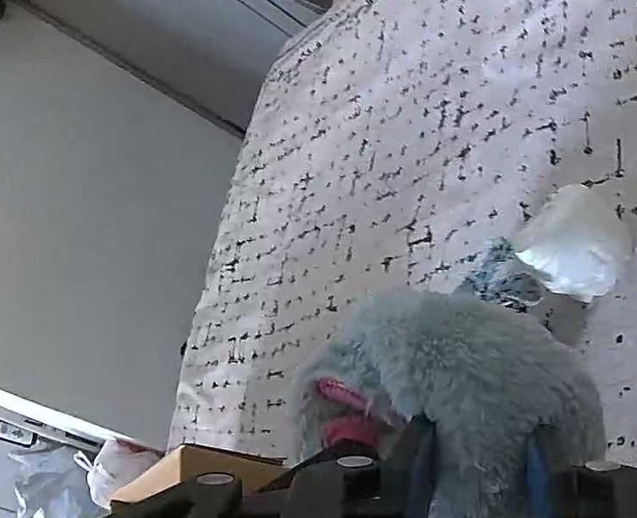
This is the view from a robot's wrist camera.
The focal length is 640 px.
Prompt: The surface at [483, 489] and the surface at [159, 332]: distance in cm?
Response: 154.4

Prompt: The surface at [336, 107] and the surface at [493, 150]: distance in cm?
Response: 25.4

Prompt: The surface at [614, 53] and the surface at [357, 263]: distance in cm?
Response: 22.5

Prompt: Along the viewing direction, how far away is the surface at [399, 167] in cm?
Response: 47.2

